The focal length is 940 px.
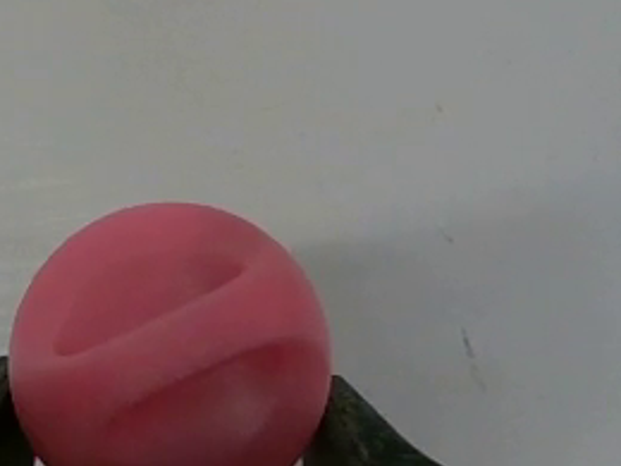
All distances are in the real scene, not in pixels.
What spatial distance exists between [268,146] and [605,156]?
0.311ft

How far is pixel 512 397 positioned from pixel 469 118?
0.08 meters

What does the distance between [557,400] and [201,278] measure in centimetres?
16.3

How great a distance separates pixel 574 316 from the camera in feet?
0.86

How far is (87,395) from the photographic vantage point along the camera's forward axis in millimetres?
112

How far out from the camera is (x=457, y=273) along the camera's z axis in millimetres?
257

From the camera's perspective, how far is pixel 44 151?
0.794ft

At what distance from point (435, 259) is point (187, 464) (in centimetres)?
15.3

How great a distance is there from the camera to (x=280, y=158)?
0.25 meters

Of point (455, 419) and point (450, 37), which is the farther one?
point (450, 37)

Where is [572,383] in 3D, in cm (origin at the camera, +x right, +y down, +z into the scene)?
(6.9, 4.0, 25.7)

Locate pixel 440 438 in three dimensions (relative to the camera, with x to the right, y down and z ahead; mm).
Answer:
(33, 54, 247)

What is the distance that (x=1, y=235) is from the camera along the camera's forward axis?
0.23 m

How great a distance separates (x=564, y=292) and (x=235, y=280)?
0.17 metres

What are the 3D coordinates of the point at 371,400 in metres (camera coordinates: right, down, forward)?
(0.015, 0.044, 0.246)

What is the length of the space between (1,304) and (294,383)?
0.450 feet

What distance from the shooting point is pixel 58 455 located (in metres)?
0.11

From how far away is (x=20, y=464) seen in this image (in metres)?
0.13

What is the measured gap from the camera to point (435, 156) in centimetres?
26.3
